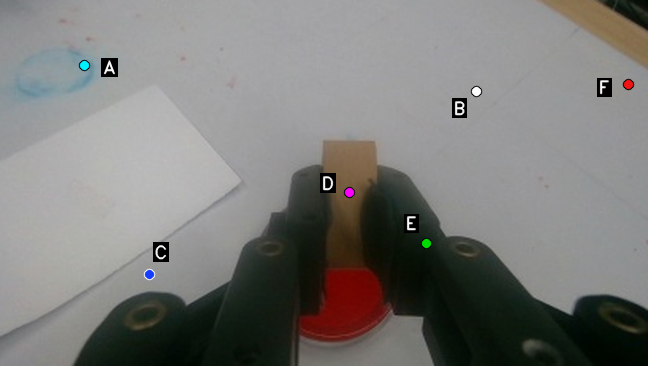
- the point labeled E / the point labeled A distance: 27.1 cm
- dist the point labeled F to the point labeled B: 14.2 cm
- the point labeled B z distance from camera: 27.2 cm
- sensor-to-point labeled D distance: 10.8 cm
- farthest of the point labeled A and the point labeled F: The point labeled F
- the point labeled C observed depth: 18.1 cm
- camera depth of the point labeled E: 7.8 cm
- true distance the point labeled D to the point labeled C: 13.3 cm
